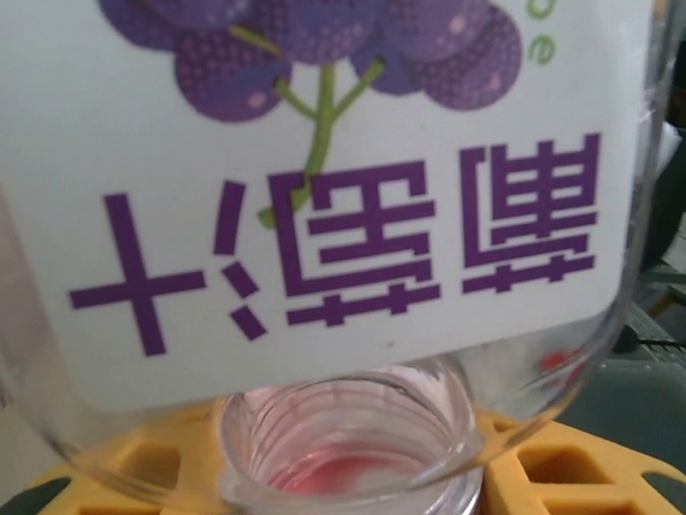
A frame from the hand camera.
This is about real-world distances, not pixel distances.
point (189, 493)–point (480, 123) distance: 2.2 in
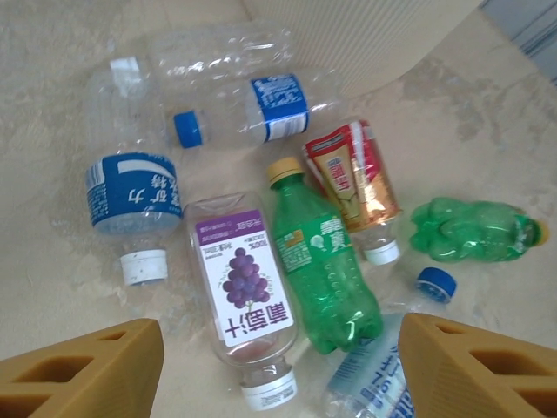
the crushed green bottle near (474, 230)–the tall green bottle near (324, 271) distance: 6.0 in
